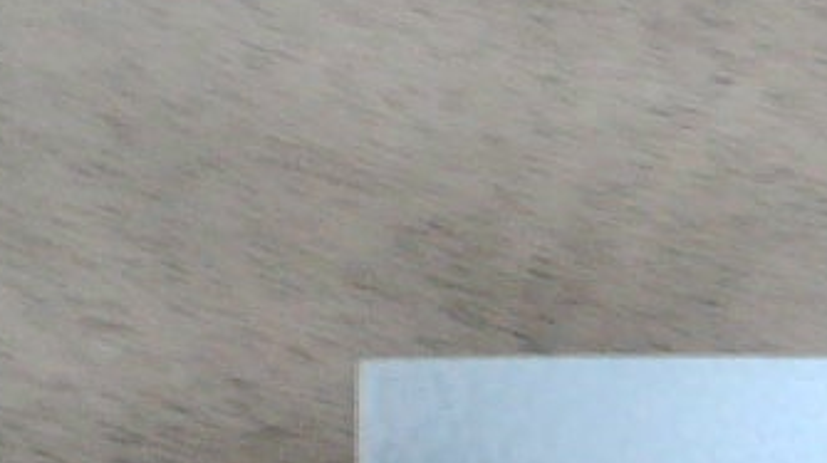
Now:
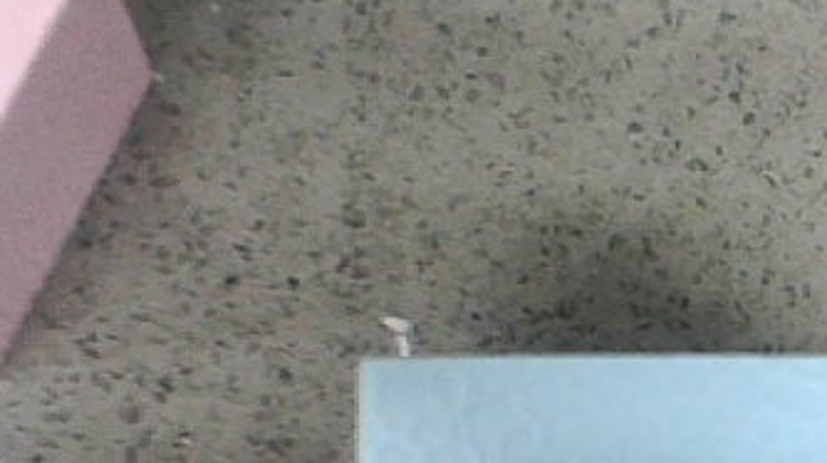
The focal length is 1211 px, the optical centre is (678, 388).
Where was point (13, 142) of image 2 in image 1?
out of view
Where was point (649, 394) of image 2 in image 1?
moved
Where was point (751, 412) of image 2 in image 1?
moved
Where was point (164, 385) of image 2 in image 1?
out of view
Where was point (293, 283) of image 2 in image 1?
out of view
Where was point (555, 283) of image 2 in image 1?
out of view
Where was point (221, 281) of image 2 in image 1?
out of view
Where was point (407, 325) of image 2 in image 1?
out of view
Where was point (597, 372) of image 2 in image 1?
moved
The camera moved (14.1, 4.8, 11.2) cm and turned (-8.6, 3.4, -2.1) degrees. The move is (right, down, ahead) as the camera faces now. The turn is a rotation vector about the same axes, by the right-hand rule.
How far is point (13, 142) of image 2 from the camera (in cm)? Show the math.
In image 1: out of view, so can't triangulate
Depth by eye ≈ 16.5 cm
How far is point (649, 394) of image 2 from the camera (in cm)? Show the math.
In image 1: it moved, so can't triangulate
Depth by eye ≈ 11.1 cm
